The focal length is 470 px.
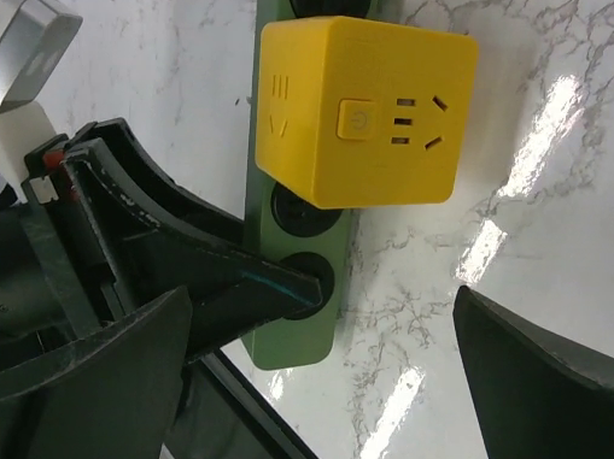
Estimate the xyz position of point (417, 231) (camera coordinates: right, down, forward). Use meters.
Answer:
(0.053, 0.001, 0.222)

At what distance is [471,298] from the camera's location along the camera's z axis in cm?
13.1

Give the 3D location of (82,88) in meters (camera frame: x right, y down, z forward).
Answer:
(-0.209, -0.131, 0.447)

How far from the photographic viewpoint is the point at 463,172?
20.1cm

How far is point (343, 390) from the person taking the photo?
0.28 m

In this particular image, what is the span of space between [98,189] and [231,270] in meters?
0.06

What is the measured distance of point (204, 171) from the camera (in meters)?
0.33

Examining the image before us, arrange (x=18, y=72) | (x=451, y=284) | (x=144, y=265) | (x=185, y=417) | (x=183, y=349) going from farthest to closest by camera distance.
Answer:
1. (x=185, y=417)
2. (x=451, y=284)
3. (x=144, y=265)
4. (x=18, y=72)
5. (x=183, y=349)

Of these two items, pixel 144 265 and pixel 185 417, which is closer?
pixel 144 265

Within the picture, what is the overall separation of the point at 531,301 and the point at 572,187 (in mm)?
50

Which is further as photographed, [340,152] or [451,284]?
[451,284]

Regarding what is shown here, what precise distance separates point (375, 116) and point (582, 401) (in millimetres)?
105

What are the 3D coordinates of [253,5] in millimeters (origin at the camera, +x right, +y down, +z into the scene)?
(-30, -129, 273)

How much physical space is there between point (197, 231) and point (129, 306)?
0.04m

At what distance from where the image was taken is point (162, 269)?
0.19 metres

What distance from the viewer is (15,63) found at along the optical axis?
16.5 centimetres

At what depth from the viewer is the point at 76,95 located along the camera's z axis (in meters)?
0.46

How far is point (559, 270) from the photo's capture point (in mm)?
180

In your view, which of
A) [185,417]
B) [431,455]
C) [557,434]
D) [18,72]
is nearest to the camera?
[557,434]

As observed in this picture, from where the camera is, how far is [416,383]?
237mm

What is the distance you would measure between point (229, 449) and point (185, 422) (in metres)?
0.06

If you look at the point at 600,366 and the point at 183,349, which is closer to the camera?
the point at 600,366
